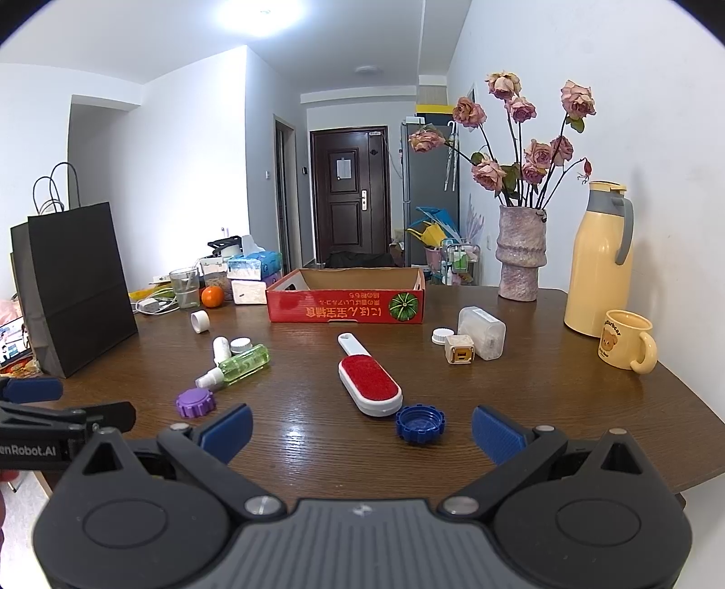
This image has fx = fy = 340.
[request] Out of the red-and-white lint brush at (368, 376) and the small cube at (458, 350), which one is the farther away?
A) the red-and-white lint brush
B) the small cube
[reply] B)
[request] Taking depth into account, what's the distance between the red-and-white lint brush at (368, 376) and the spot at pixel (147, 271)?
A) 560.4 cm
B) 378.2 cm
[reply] B)
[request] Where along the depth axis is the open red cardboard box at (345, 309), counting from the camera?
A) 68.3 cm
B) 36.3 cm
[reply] A)
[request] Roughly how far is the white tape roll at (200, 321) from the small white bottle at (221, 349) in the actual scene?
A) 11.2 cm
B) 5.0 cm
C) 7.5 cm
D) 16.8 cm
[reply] D)
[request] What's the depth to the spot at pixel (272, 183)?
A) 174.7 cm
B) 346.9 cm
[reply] B)
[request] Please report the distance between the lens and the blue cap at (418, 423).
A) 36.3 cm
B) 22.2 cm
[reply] A)
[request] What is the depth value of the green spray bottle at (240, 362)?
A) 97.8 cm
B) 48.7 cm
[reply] B)
